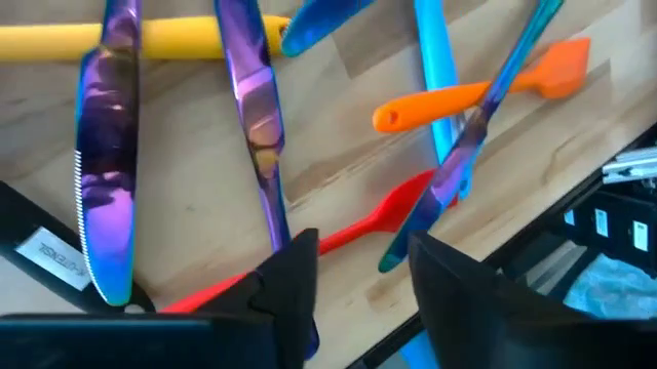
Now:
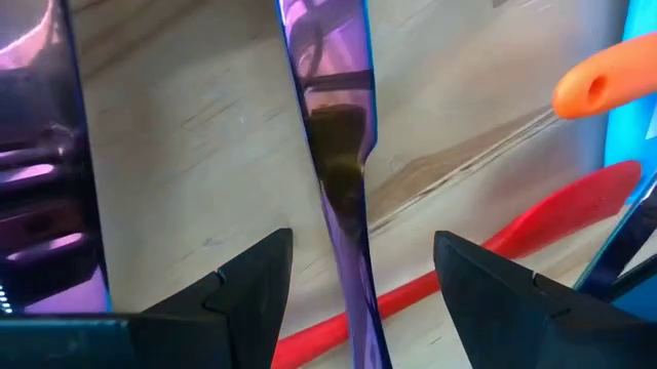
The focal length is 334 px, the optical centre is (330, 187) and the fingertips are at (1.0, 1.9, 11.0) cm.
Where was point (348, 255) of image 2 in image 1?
[275, 217]
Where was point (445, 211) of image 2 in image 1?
[338, 197]
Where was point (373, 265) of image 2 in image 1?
[290, 227]
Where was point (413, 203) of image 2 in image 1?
[317, 191]
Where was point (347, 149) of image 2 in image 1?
[269, 150]
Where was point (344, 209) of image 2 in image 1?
[267, 187]
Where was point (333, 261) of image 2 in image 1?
[265, 224]
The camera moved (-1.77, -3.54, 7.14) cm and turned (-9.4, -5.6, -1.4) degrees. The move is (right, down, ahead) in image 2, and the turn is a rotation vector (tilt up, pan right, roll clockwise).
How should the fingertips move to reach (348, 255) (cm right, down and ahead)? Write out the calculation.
Match in image 1: (275, 217)
Lens distortion: small
Without the rotation = (275, 217) rotated by (9.4, 5.6, 1.4) degrees = (308, 161)
Shift in y = 161 − 255 = -94 px
Pixels from centre = 161 − 187 = -26 px
Depth = (focal length × move down − pixels from centre × move ahead) ÷ shift = (334 × (-3.54) − (-26) × 7.14) ÷ (-94) = (-1182.36 − (-185.64)) ÷ (-94) = -996.72 ÷ (-94) = 10.6 cm
Right of the camera = (x − centre x) × depth ÷ focal length = (348 − 330) × 10.6 ÷ 334 = 0.6 cm
Down from the camera = (y − centre y) × depth ÷ focal length = (255 − 187) × 10.6 ÷ 334 = 2.2 cm
Offset = (right, down, depth) − fingertips = (0.6, 2.2, 10.6) − (1.0, 1.9, 11.0) = (-0.4, 0.3, -0.4) cm
Between the fingers? yes
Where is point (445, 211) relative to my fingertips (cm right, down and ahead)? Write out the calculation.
Match in image 1: (338, 197)
Lens distortion: small
Without the rotation = (338, 197) rotated by (9.4, 5.6, 1.4) degrees = (372, 142)
Shift in x = 372 − 445 = -73 px
Pixels from centre = 372 − 330 = 42 px
Depth = (focal length × move right − pixels from centre × move ahead) ÷ shift = (334 × (-1.77) − 42 × 7.14) ÷ (-73) = (-591.18 − 299.88) ÷ (-73) = -891.06 ÷ (-73) = 12.2 cm
Right of the camera = (x − centre x) × depth ÷ focal length = (445 − 330) × 12.2 ÷ 334 = 4.2 cm
Down from the camera = (y − centre y) × depth ÷ focal length = (211 − 187) × 12.2 ÷ 334 = 0.9 cm
Offset = (right, down, depth) − fingertips = (4.2, 0.9, 12.2) − (1.0, 1.9, 11.0) = (3.2, -1.0, 1.2) cm
Between the fingers? no
